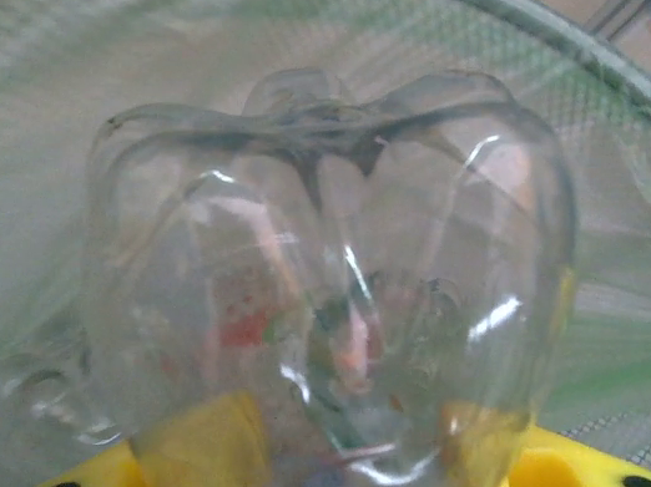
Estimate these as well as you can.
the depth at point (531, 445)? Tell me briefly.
Its depth is about 72 millimetres.

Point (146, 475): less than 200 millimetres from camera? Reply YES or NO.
YES

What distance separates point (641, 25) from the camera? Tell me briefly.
I'd say 565 millimetres.

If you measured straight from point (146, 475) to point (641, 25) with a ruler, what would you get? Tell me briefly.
The distance is about 700 millimetres.

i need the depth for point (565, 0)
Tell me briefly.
538 millimetres, roughly.

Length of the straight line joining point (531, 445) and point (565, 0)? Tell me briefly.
Around 605 millimetres, point to point.

